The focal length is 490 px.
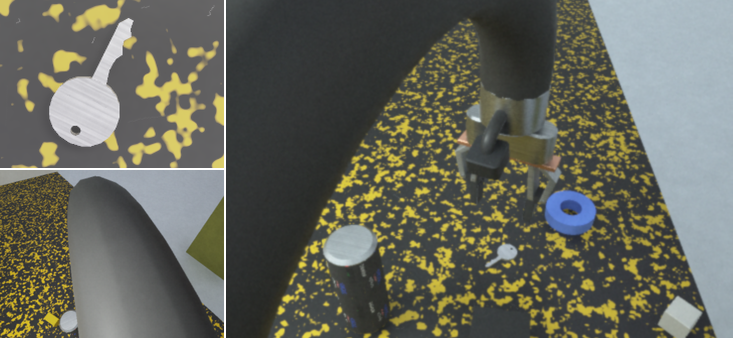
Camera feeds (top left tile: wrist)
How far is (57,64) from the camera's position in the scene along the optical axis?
186 mm

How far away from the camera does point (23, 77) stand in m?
0.19

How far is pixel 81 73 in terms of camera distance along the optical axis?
0.19m

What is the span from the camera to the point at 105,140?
19.1cm

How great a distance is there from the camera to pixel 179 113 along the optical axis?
0.19 meters
